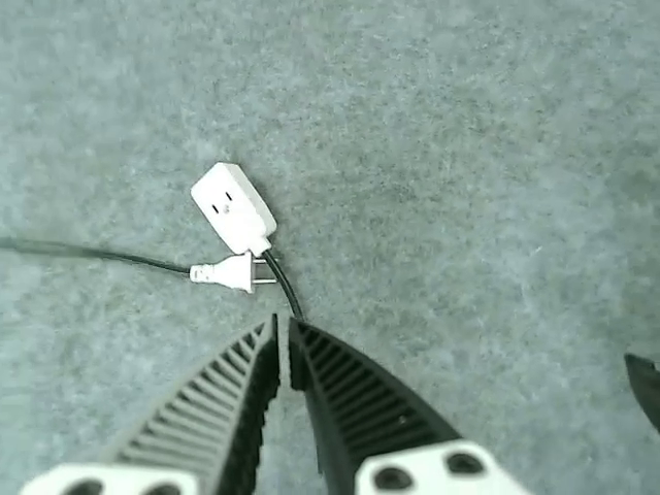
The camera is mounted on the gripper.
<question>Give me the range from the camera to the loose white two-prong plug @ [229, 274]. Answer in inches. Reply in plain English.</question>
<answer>The distance between the lens and the loose white two-prong plug @ [229, 274] is 10.0 inches.</answer>
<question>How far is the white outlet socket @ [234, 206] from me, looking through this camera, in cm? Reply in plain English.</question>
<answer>Seen from the camera, the white outlet socket @ [234, 206] lies at a depth of 25.2 centimeters.</answer>
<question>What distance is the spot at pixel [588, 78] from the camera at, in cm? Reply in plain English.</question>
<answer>In this image, the depth of the spot at pixel [588, 78] is roughly 27.1 centimeters.</answer>
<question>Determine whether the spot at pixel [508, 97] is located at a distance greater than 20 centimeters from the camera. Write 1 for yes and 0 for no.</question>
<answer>1</answer>
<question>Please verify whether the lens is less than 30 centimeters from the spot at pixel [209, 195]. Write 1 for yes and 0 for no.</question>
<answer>1</answer>
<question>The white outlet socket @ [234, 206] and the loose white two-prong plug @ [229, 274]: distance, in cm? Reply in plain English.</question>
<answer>Straight-line distance, the white outlet socket @ [234, 206] to the loose white two-prong plug @ [229, 274]: 3.7 centimeters.</answer>
